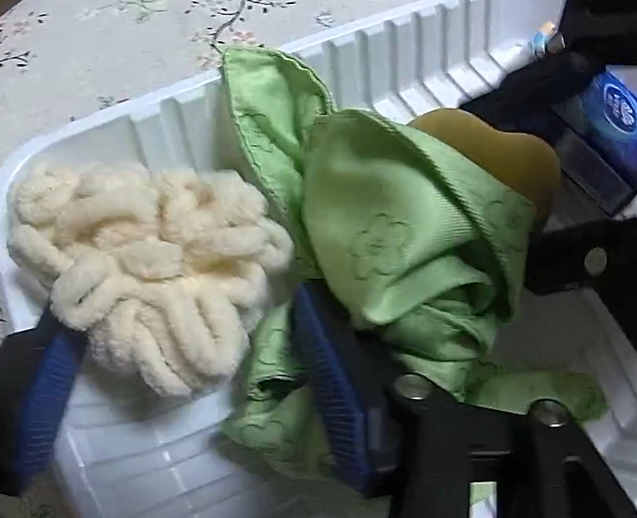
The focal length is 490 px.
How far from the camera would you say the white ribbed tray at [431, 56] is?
189 mm
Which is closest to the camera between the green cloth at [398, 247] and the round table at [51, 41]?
The green cloth
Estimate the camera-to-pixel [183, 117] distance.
144 mm
